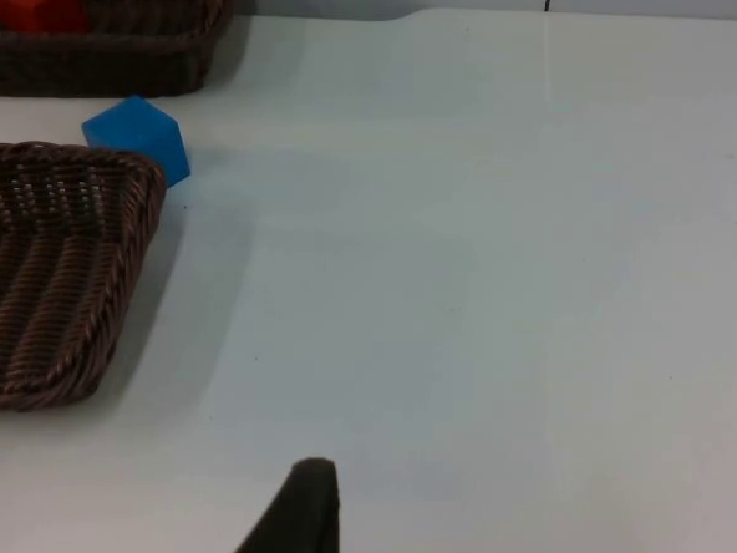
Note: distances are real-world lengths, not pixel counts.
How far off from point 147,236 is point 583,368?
0.277 meters

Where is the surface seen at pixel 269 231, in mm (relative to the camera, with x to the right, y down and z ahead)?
(-71, -33, 546)

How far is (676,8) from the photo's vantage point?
2.358 ft

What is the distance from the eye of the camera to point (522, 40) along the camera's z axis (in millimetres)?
702

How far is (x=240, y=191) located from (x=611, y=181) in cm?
27.8

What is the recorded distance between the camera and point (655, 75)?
2.169 ft

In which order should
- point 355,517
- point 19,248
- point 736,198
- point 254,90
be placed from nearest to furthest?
point 355,517, point 19,248, point 736,198, point 254,90

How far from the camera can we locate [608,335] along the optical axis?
47.7cm

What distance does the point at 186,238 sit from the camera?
0.542 m

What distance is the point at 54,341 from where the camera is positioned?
0.465 metres

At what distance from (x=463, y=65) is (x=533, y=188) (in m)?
0.165

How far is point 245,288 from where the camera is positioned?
0.510 m

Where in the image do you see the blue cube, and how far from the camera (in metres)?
(136, 136), 0.541 metres

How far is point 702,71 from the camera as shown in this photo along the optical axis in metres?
0.663

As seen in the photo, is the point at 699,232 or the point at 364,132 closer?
the point at 699,232

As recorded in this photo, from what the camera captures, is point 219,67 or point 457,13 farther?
point 457,13

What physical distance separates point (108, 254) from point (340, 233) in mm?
158

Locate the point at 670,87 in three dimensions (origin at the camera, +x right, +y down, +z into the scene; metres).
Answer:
(0.254, -0.158, 0.649)
